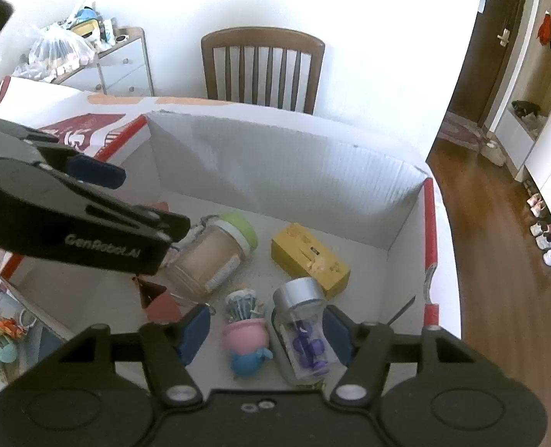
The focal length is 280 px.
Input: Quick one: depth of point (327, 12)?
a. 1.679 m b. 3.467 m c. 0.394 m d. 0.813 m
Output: d
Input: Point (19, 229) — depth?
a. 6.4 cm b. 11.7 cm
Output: a
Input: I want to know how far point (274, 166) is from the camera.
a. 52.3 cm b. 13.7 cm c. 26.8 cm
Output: c
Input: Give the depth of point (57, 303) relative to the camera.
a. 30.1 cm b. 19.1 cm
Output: b
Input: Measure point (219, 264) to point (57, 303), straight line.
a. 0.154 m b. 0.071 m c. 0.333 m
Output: a
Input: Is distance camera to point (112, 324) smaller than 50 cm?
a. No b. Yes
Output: b
